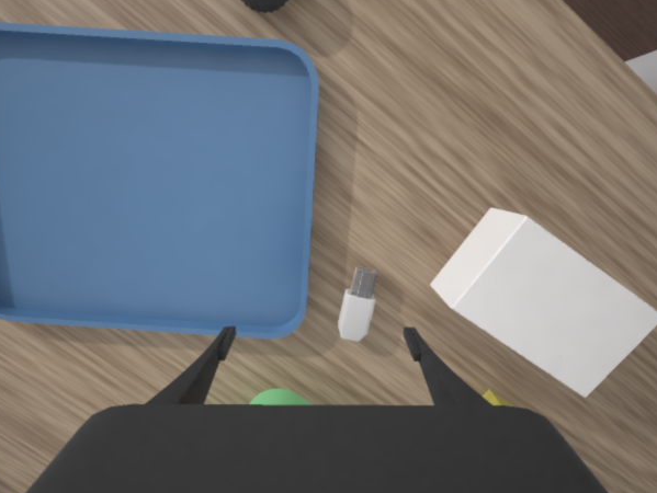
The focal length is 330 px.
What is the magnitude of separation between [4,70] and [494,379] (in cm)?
31.9

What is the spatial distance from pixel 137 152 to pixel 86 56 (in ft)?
0.167

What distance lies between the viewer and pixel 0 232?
181 mm

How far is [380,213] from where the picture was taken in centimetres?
18.1

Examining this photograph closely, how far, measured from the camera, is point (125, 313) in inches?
7.55

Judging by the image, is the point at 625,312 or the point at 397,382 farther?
the point at 397,382

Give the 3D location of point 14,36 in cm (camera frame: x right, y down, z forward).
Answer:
(-15.5, -10.4, 15.7)

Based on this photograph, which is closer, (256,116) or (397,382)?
(256,116)

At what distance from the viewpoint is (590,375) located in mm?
166

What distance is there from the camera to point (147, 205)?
0.581 feet

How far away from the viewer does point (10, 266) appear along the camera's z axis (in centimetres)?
18.5

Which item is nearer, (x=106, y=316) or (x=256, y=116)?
(x=256, y=116)

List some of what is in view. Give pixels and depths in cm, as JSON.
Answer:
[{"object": "plug", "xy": [358, 305], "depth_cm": 18.1}, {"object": "block", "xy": [544, 300], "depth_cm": 15.7}, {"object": "tray", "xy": [140, 179], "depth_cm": 17.4}]

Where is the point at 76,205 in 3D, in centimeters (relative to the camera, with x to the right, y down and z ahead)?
(-13.9, -2.3, 17.7)

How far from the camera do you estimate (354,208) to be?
0.181 metres

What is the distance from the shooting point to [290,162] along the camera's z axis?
6.78 inches

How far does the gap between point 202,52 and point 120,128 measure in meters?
0.059

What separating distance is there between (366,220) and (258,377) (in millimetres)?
118
